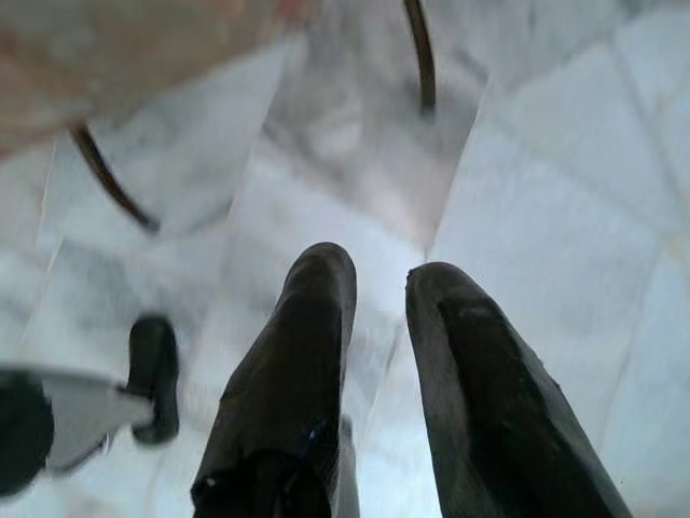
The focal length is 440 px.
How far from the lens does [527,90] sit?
67.6 cm

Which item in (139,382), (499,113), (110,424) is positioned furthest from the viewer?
(499,113)

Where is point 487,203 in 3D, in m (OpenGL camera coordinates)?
(0.222, 0.078, -0.660)

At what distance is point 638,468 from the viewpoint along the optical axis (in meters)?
0.62

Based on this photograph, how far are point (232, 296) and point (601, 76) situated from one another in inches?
26.25

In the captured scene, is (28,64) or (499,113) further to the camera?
(499,113)

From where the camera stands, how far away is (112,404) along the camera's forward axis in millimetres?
488

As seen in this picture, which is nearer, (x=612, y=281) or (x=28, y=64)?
(x=28, y=64)

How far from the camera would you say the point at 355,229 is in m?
0.66

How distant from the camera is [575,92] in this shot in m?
0.67

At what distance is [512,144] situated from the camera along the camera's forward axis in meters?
0.67

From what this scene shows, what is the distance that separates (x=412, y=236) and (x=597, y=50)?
418mm

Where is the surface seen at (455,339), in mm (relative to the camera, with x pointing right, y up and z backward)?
(17, -13, -67)

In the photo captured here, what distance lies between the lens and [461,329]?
68mm

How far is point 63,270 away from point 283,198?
0.37 metres

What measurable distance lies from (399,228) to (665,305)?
41.0cm

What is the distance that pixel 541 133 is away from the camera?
26.31 inches

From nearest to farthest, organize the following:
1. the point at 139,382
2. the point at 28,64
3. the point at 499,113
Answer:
the point at 28,64 → the point at 139,382 → the point at 499,113

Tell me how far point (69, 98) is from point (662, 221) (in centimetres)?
78.5

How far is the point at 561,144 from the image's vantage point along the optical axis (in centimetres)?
66.6

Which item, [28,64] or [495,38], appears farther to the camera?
[495,38]

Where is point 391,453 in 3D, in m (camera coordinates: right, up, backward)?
(0.073, -0.290, -0.633)

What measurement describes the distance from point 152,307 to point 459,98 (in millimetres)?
575
